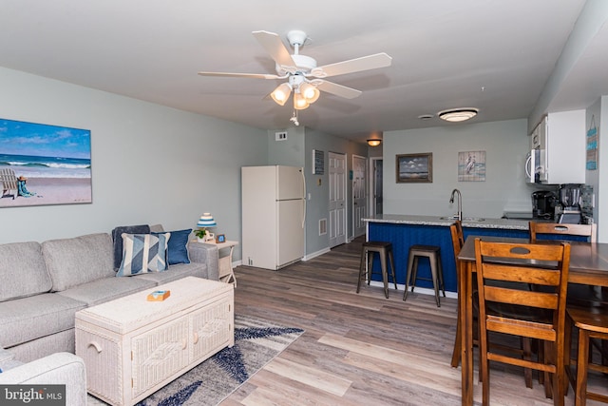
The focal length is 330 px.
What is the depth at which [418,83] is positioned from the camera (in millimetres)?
3324

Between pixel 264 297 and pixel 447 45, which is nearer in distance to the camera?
pixel 447 45

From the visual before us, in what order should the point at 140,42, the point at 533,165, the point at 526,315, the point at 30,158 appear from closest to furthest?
the point at 526,315 < the point at 140,42 < the point at 30,158 < the point at 533,165

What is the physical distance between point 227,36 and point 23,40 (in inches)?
57.8

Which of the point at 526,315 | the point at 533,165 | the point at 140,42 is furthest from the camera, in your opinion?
the point at 533,165

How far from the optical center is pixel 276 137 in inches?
239

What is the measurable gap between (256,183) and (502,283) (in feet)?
12.4

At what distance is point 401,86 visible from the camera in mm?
3406

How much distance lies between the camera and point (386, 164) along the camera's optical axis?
6.33 m

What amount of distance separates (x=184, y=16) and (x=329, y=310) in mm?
2949

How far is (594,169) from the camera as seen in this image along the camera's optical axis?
298 cm

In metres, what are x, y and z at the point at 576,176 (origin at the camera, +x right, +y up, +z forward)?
(2.74, 0.27, 3.31)

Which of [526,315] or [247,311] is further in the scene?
[247,311]

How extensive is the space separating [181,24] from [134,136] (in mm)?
2181

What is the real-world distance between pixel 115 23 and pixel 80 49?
2.12 feet

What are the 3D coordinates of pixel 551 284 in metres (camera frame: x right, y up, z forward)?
(1.28, -0.42, 1.70)

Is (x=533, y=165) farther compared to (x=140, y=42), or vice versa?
(x=533, y=165)

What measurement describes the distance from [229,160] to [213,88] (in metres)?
1.90

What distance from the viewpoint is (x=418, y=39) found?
7.70ft

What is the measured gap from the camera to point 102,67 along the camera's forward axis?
2.88 m

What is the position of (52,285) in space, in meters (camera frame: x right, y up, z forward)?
(-2.16, -0.71, 2.82)

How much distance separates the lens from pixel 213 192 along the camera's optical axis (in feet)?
16.4

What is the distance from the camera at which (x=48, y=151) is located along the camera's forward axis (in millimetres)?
3127
